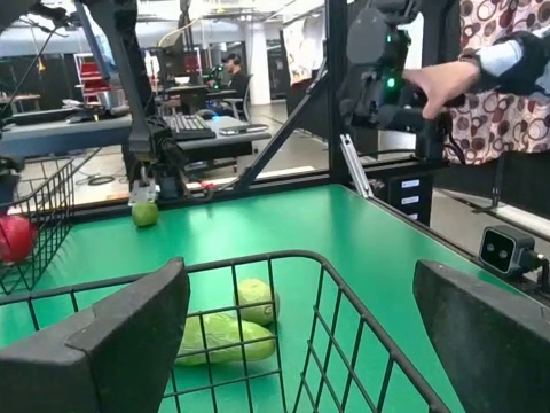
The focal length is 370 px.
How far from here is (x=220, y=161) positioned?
1.228 metres

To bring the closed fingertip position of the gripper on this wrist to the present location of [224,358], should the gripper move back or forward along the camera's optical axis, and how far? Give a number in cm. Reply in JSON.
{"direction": "forward", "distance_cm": 20.7}

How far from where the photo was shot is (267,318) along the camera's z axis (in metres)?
0.368

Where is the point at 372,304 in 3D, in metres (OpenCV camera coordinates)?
(0.106, 0.106, 0.402)

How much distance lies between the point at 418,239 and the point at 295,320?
255mm

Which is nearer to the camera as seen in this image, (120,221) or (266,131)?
(120,221)

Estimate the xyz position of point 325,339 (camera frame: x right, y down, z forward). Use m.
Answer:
(0.048, 0.124, 0.348)

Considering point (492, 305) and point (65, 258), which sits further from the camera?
point (65, 258)

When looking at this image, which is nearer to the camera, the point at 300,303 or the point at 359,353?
the point at 359,353

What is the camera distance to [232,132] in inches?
49.33

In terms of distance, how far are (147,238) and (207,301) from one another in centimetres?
25.2

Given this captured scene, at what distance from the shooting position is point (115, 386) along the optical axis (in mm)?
65

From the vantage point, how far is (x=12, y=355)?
0.055m

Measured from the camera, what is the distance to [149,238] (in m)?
0.636

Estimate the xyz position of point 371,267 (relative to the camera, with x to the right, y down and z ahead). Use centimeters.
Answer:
(12.4, 7.9, 47.7)

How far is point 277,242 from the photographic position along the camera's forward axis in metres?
0.577

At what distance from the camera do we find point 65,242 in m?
0.641

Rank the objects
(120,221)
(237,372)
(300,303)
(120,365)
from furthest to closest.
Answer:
(120,221) > (300,303) > (237,372) > (120,365)

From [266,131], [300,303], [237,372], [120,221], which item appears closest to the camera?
[237,372]

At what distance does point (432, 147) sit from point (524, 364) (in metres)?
0.914

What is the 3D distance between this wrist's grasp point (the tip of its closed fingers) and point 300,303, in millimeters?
322

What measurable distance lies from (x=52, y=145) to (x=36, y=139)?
42mm

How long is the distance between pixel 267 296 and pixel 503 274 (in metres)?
0.278

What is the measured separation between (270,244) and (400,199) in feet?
1.441

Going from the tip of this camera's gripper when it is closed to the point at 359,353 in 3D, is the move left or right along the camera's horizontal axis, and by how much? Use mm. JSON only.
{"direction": "right", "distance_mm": 65}

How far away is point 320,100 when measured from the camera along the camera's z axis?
80.2cm

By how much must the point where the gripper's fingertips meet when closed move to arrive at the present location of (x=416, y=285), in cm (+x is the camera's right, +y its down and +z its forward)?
(3.2, 0.2, -0.3)
